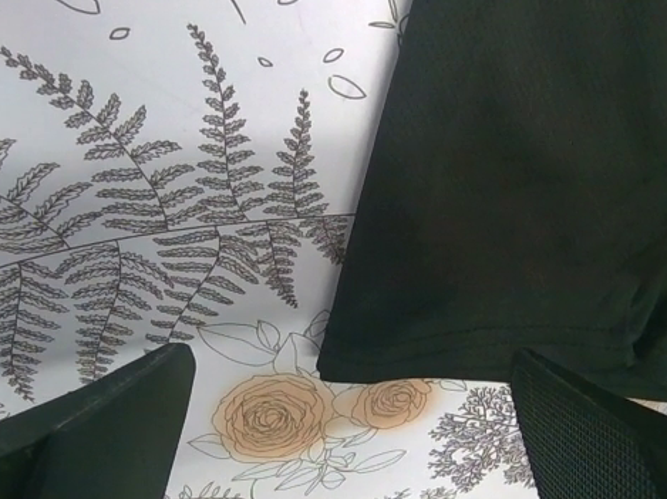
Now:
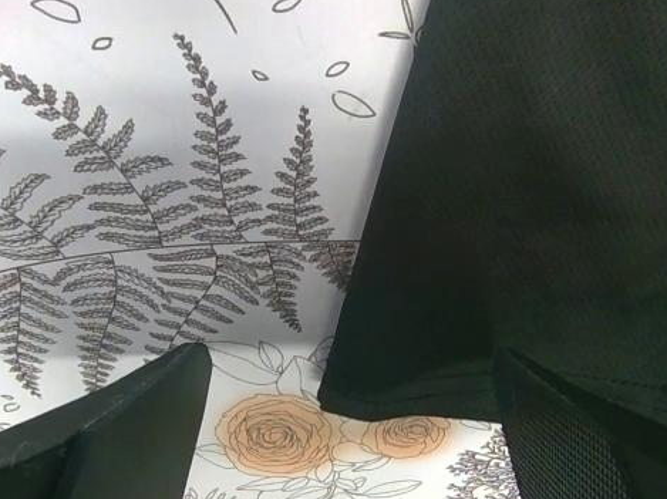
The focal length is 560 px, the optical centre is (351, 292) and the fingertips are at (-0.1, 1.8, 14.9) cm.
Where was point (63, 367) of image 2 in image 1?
[59, 366]
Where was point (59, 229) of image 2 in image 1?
[65, 219]
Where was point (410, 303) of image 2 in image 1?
[397, 271]
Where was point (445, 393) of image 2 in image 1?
[430, 352]
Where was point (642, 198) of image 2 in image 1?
[585, 161]
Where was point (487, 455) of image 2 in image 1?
[463, 416]
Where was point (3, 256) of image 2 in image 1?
[5, 250]
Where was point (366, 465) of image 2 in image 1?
[355, 439]
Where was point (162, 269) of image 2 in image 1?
[167, 253]
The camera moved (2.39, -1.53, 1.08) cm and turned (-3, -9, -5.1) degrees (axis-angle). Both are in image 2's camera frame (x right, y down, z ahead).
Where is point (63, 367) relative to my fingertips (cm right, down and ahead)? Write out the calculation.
Same point in image 1: (59, 366)
Lens distortion: small
With the camera's turn undone = (59, 366) rotated by (3, 9, 5.1) degrees = (160, 312)
Parallax in x = 160 - 63 = 97 px
Pixels from centre = 160 - 351 = -191 px
Depth = (focal length * move right - pixels from centre * move ahead) / parallax = (560 * 2.39 - (-191) * 1.08) / 97 = (1338.4 - (-206.28)) / 97 = 1544.68 / 97 = 15.9 cm
Right of the camera = (x - centre x) * depth / focal length = (63 - 351) * 15.9 / 560 = -8.2 cm
Down from the camera = (y - centre y) * depth / focal length = (367 - 292) * 15.9 / 560 = 2.1 cm
Offset = (right, down, depth) - fingertips = (-8.2, 2.1, 15.9) - (-0.1, 1.8, 14.9) = (-8.1, 0.3, 1.0) cm
If I closed now, would that point be between the fingertips? no
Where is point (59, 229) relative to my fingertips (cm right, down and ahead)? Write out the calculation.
Same point in image 1: (65, 219)
Lens distortion: small
With the camera's turn undone = (65, 219) rotated by (3, 9, 5.1) degrees = (175, 174)
Parallax in x = 175 - 59 = 116 px
Pixels from centre = 175 - 351 = -176 px
Depth = (focal length * move right - pixels from centre * move ahead) / parallax = (560 * 2.39 - (-176) * 1.08) / 116 = (1338.4 - (-190.08)) / 116 = 1528.48 / 116 = 13.2 cm
Right of the camera = (x - centre x) * depth / focal length = (59 - 351) * 13.2 / 560 = -6.9 cm
Down from the camera = (y - centre y) * depth / focal length = (229 - 292) * 13.2 / 560 = -1.5 cm
Offset = (right, down, depth) - fingertips = (-6.9, -1.5, 13.2) - (-0.1, 1.8, 14.9) = (-6.8, -3.3, -1.7) cm
If I closed now, would that point be between the fingertips? no
